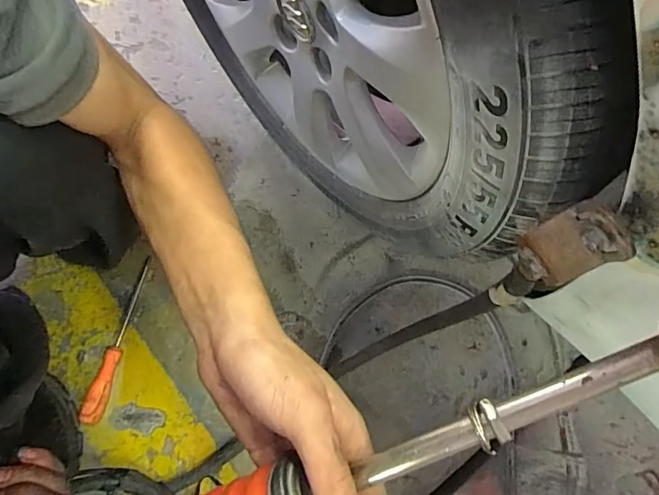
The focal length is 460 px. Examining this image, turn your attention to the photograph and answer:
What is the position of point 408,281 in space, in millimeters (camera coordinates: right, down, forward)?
(130, 56, 758)

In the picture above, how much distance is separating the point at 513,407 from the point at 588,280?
0.150 m

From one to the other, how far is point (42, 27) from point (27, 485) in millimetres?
349

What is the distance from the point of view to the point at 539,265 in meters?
0.306

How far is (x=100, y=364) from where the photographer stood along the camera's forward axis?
720 mm

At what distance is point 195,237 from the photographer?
334mm

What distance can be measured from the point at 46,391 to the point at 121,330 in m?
0.139

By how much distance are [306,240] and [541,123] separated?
1.726 ft

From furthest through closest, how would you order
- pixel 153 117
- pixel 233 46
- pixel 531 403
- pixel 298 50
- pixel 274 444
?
pixel 233 46 → pixel 298 50 → pixel 153 117 → pixel 274 444 → pixel 531 403

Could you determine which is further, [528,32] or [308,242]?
[308,242]

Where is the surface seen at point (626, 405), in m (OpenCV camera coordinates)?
(0.467, 0.248, 0.725)

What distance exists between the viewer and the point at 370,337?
28.53 inches

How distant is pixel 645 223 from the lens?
24.1cm

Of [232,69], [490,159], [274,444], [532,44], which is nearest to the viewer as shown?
[532,44]

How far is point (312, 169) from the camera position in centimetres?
71.0

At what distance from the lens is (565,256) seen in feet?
0.960

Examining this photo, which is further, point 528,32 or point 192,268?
point 192,268

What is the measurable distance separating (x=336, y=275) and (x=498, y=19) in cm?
54.3

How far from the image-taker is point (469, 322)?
73.6 cm

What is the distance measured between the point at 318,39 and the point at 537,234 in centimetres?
32.4

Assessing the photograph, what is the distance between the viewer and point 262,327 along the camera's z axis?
0.278m

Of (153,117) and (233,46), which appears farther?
(233,46)

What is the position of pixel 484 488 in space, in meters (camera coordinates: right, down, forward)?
(0.239, 0.369, 0.709)
